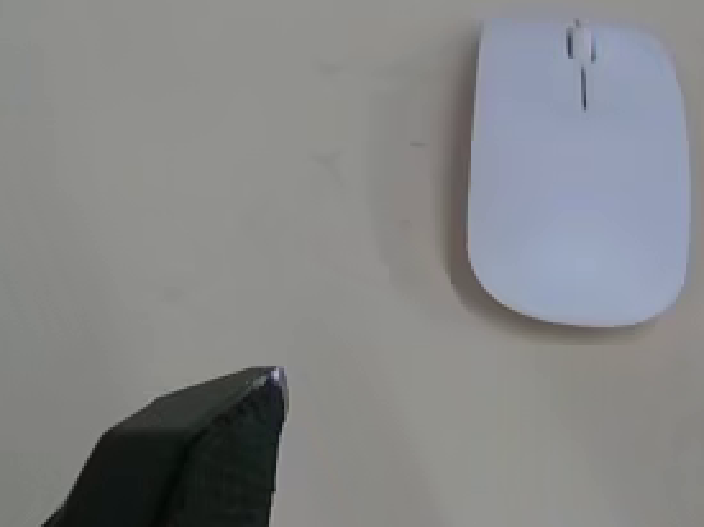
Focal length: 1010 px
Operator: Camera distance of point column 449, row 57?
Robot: ~11.0in
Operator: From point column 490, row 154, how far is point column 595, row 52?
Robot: ~2.0in
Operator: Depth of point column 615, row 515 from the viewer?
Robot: ~7.5in
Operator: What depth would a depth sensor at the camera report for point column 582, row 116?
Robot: ~10.0in
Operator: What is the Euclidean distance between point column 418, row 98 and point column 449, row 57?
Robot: ~0.8in
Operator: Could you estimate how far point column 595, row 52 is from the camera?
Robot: ~10.6in
